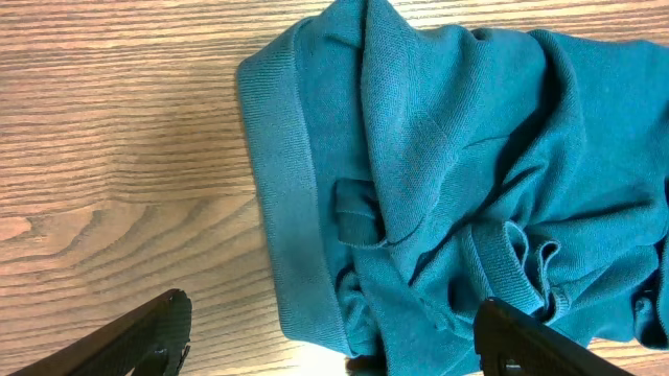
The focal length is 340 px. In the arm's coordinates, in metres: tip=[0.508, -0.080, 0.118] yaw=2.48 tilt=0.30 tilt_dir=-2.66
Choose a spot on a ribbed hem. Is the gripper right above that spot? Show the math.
Ribbed hem: pixel (303, 209)
Where the gripper would land: (311, 211)
Gap right in the image ≈ -0.004 m
Gap up in the image ≈ 0.002 m
Image right, in the arm's axes = (cos(yaw), sin(yaw)) = (cos(2.48), sin(2.48)) = (-0.789, 0.614)
Image up, in the arm's axes = (-sin(yaw), cos(yaw)) = (-0.614, -0.789)
Move = gap right × image right + gap up × image up = -0.004 × (-0.789, 0.614) + 0.002 × (-0.614, -0.789) = (0.002, -0.004) m
Target = tip + move = (0.508, -0.080) + (0.002, -0.004) = (0.510, -0.084) m
Distance to move = √(0.002² + (-0.004)²) = 0.004 m
Lined up (within 0.02 m)? 0.004 < 0.02, so yes
